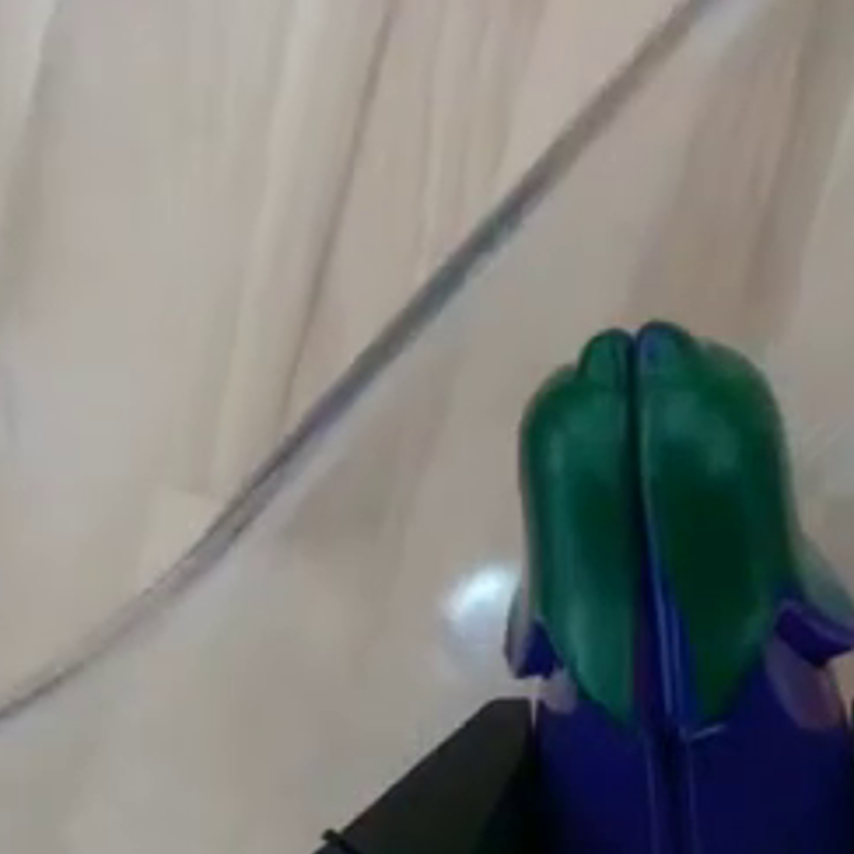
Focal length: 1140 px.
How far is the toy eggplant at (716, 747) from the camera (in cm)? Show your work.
Real size ≈ 2.4 cm
Endpoints: (541, 754), (852, 742)
Size in pixels = √((852 - 541)² + (754 - 742)²) = 311 px
Distance = focal length × real size / size in pixels = 1140 × 2.4 / 311 = 8.8 cm
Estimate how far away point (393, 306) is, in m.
0.169
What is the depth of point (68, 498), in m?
0.190
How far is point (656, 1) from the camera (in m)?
0.156
